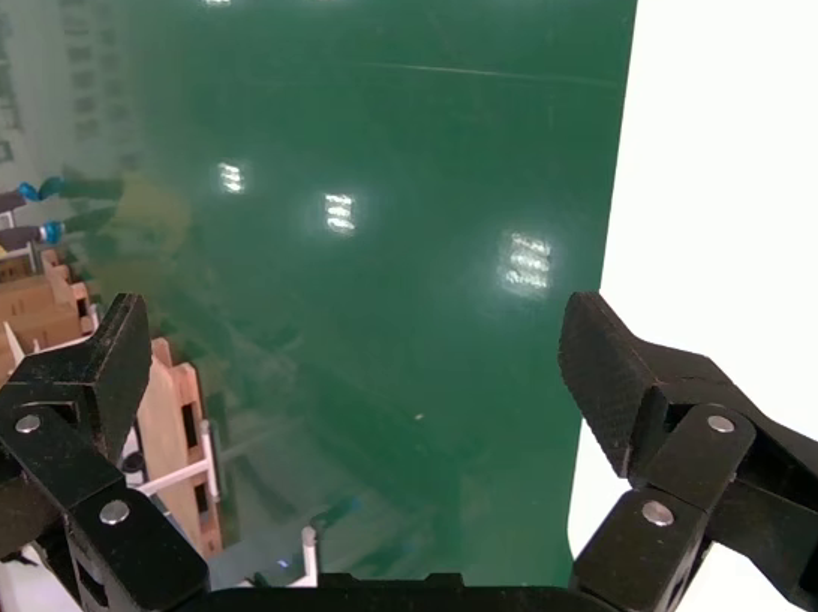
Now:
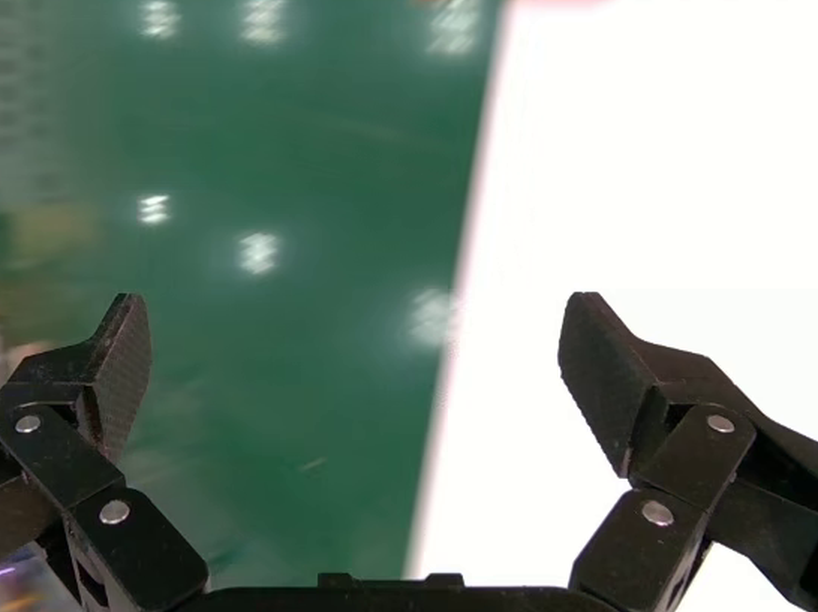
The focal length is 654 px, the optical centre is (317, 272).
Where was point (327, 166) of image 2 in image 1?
[407, 116]
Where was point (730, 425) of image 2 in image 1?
on the gripper
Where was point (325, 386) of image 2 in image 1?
[423, 340]
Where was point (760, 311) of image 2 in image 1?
out of view
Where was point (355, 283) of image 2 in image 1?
[446, 233]
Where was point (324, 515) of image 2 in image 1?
[431, 467]
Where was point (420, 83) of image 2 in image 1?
[499, 16]
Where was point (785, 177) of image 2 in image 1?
out of view
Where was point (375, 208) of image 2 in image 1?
[460, 154]
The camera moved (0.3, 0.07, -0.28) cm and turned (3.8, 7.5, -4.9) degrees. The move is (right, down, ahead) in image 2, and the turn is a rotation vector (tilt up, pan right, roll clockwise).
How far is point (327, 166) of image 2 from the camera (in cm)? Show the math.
In image 1: (407, 116)
Lens distortion: small
Corrected for the turn = (407, 116) rotated by (-3.8, -7.5, 4.9) degrees = (331, 167)
Shift in x = 331 − 327 = 4 px, too small to triangulate
Depth ≈ 43.7 cm
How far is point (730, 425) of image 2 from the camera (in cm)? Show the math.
In image 1: it moves with the camera, so can't triangulate
Depth ≈ 10.3 cm
